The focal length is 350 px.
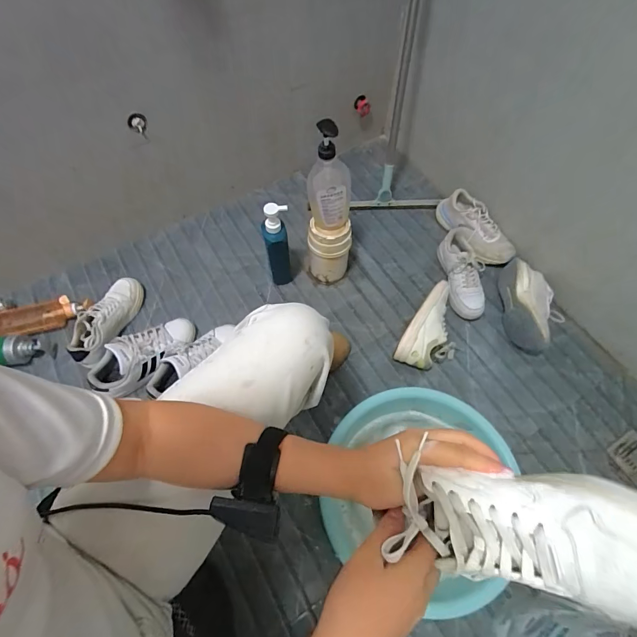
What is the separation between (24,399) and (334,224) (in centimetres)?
66.8

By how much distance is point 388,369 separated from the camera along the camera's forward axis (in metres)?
0.835

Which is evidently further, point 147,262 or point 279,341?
point 147,262

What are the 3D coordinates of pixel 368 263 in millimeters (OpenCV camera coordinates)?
(139, -153, 968)

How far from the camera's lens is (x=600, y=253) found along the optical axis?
31.07 inches

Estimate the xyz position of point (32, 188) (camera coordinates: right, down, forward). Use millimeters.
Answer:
(-715, -325, 868)

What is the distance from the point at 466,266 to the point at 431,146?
35.8 cm

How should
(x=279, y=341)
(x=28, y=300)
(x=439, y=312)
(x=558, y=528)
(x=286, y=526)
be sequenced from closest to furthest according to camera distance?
(x=558, y=528)
(x=279, y=341)
(x=286, y=526)
(x=439, y=312)
(x=28, y=300)

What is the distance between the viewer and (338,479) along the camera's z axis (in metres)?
0.327

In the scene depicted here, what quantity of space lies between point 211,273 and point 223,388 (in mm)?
621

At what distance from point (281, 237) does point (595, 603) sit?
0.713 m

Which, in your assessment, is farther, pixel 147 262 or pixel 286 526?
pixel 147 262

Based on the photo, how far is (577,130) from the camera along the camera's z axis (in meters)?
0.694

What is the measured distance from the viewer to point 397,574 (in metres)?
0.276

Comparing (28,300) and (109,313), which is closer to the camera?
(109,313)

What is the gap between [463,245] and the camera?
92.0 centimetres

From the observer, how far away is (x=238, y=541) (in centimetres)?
67.3

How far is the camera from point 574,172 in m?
0.754

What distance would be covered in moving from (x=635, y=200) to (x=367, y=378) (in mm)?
647

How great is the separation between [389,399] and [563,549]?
448mm

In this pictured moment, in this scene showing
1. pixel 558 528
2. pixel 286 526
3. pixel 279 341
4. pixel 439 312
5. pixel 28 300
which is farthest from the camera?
pixel 28 300

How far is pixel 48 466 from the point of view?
0.838 ft

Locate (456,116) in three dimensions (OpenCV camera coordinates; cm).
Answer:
(34.0, -49.7, 85.6)
